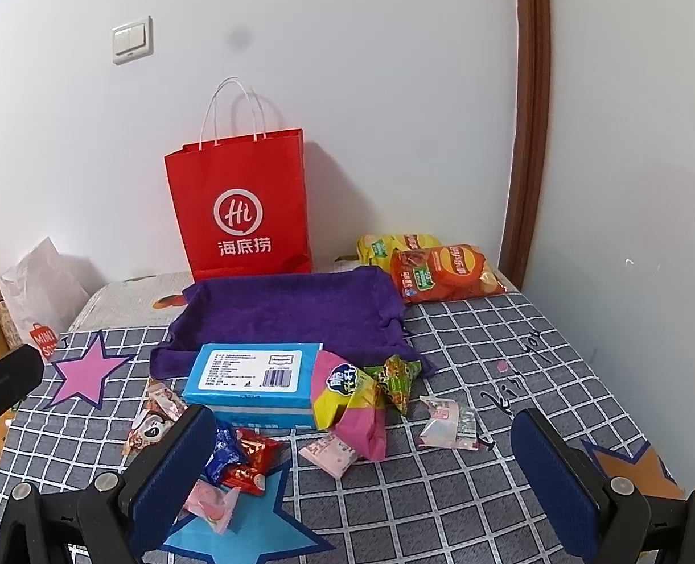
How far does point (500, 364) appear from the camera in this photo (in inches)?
17.01

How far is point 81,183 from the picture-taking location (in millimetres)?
574

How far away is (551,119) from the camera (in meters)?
0.578

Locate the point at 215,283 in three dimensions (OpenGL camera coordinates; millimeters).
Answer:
(-234, -1, -592)

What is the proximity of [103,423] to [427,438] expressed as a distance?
1.339 feet

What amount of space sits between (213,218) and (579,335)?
0.715m

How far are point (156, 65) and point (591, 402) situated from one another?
0.894m

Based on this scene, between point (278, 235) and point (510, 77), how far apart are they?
0.579 m

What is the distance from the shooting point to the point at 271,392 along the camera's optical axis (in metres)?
0.342

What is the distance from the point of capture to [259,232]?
0.576 metres

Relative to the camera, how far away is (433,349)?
46.8 cm

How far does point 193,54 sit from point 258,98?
0.162 m

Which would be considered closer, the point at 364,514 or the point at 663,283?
the point at 364,514

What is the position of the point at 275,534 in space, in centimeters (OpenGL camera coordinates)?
(-6.8, -22.5, -25.0)

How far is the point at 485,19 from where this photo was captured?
524 millimetres

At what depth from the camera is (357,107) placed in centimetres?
60.4

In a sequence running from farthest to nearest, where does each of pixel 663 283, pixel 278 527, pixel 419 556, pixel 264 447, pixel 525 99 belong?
pixel 525 99 > pixel 663 283 > pixel 264 447 > pixel 278 527 > pixel 419 556

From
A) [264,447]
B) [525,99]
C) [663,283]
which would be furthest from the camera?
[525,99]

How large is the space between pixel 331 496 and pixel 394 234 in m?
0.564

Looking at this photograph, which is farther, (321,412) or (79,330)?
(79,330)

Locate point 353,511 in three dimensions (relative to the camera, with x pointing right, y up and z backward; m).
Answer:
(0.004, -0.209, -0.271)

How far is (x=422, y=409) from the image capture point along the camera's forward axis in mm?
382

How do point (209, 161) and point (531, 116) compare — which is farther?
point (531, 116)
